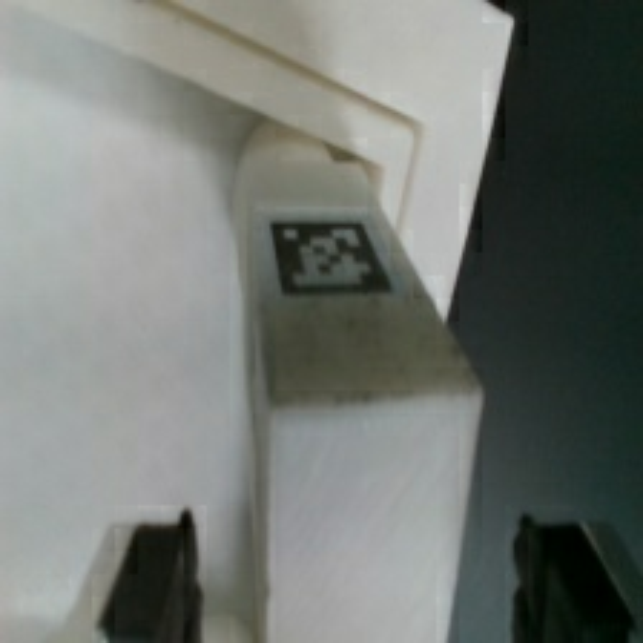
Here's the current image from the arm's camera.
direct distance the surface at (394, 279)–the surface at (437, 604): 3.1 centimetres
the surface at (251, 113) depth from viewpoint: 13.2 centimetres
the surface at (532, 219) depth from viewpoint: 16.7 centimetres
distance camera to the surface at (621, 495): 21.8 centimetres
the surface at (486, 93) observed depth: 12.0 centimetres
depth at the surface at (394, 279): 8.1 centimetres
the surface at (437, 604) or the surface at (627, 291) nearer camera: the surface at (437, 604)
